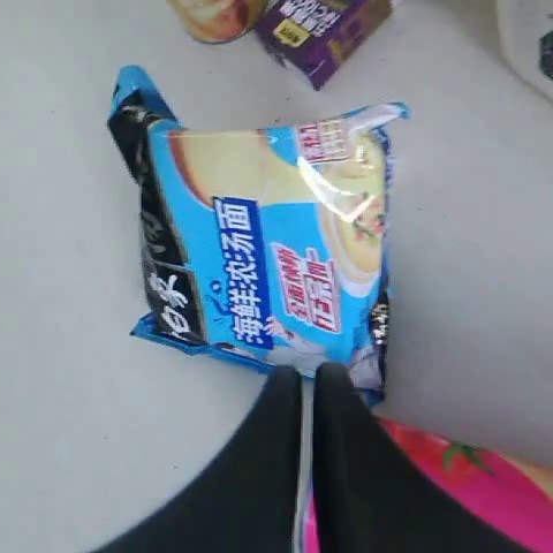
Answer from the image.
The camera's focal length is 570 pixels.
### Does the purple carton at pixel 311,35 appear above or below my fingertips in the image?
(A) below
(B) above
B

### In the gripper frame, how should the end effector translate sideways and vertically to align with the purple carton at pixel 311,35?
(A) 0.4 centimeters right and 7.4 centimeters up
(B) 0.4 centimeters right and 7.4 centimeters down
A

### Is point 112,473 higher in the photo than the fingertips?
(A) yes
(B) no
B

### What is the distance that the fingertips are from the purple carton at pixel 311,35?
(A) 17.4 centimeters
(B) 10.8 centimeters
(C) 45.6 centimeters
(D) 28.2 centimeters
D

